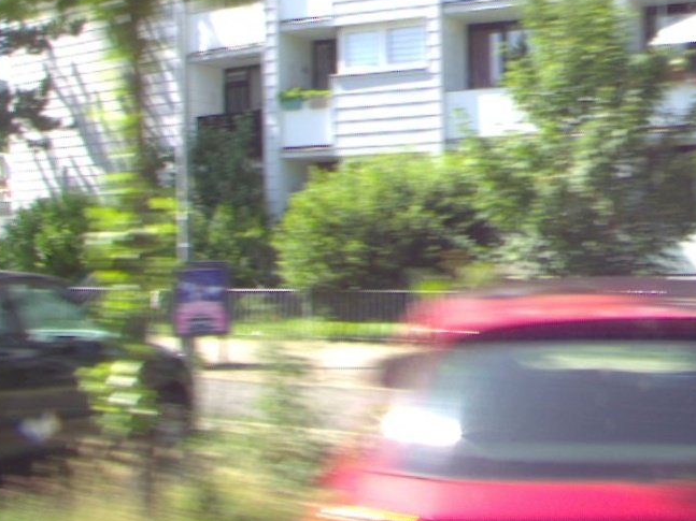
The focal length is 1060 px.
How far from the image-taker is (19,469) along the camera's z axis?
7.20 metres

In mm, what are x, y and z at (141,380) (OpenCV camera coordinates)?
(-1027, 597, 5803)

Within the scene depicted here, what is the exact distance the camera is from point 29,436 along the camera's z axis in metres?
7.25

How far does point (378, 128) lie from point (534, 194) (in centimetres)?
793

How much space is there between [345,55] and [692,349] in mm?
20926

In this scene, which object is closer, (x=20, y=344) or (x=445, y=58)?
(x=20, y=344)

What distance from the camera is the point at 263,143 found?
26036mm

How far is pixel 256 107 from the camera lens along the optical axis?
24270 millimetres

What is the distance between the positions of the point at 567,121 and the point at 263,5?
10107 millimetres

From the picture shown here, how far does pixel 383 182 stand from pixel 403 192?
35 cm

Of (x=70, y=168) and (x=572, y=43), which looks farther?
(x=70, y=168)

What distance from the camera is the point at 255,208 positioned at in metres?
23.6

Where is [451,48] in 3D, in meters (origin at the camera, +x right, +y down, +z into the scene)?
(2.16, -4.19, 21.73)

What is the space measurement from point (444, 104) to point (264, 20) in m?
16.3

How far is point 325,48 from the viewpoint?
2489 cm

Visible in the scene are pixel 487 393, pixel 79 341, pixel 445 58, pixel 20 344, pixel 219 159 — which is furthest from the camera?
pixel 219 159

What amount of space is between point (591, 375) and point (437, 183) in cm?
1449

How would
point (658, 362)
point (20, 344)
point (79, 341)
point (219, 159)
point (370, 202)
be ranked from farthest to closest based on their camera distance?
point (219, 159), point (370, 202), point (79, 341), point (20, 344), point (658, 362)

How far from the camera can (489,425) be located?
3.50 metres

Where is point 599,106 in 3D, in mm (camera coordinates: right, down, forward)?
(3406, -2015, 14010)

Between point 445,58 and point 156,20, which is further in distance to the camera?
point 445,58

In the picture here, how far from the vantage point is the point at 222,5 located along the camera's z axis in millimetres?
5765

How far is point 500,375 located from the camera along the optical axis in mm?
2454
